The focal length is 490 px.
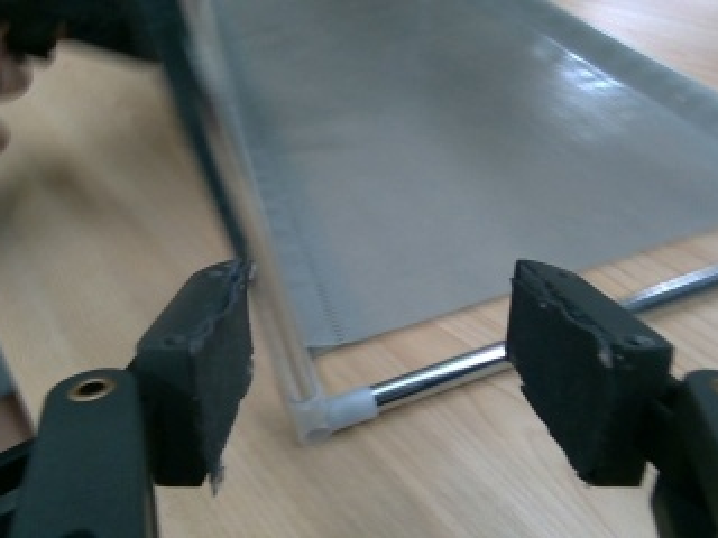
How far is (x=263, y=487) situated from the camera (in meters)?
0.156

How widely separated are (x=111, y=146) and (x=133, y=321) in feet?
0.485

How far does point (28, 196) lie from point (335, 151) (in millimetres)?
177

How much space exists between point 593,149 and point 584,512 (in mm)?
188

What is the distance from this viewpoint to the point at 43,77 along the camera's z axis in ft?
1.223

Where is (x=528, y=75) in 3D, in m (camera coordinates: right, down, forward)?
(0.110, -0.126, 0.320)

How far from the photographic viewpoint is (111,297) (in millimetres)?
215

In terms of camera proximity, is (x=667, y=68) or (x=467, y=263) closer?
(x=467, y=263)

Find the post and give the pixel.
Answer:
[259,279]

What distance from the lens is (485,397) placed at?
17.2 cm

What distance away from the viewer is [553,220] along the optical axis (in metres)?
0.229

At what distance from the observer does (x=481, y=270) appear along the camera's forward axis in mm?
212

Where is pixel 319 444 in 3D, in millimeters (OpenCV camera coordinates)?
(-13, 60, 164)

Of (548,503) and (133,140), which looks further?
(133,140)

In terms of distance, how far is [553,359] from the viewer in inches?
3.22

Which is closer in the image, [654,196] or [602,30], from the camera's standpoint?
[654,196]

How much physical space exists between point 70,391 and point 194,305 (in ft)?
0.074

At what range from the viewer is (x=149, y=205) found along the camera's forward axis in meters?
0.257
